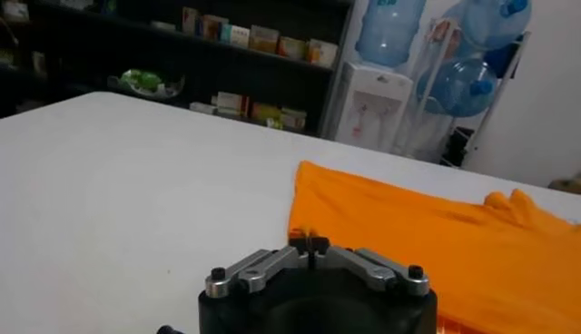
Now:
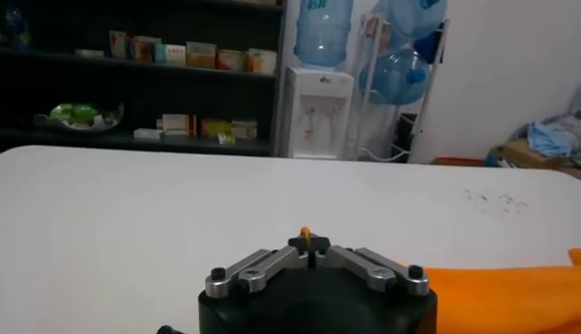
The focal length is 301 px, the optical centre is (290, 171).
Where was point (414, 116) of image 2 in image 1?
[470, 132]
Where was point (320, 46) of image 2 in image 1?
[383, 44]
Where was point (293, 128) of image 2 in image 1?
[342, 123]
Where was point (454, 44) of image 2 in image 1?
[530, 60]
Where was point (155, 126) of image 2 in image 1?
[210, 102]
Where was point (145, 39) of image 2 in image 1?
[214, 18]
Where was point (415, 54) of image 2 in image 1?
[484, 65]
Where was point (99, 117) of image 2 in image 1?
[162, 86]
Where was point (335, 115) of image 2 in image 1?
[387, 117]
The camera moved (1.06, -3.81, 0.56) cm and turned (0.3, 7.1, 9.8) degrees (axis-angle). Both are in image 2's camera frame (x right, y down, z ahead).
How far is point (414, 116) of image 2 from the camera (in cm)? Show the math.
Same point in image 1: (470, 132)
Lens distortion: small
Corrected for the turn = (470, 132) rotated by (-0.3, -7.1, -9.8) degrees = (414, 111)
Parallax in y = 111 − 116 = -5 px, too small to triangulate
Estimated depth ≈ 181.3 cm
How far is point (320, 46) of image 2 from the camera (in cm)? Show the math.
Same point in image 1: (383, 44)
Lens distortion: small
Corrected for the turn = (383, 44) rotated by (-0.3, -7.1, -9.8) degrees = (322, 39)
Parallax in y = 39 − 46 = -7 px, too small to triangulate
Estimated depth ≈ 144.3 cm
